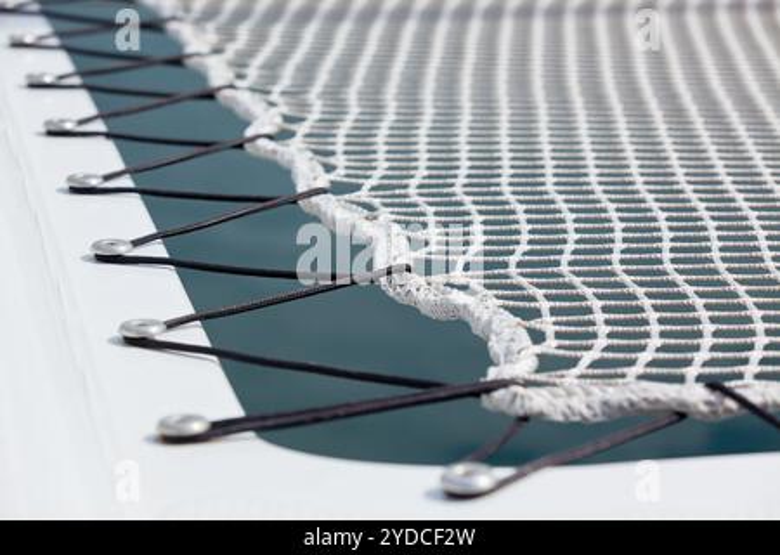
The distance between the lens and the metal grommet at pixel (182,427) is 42.7 in.
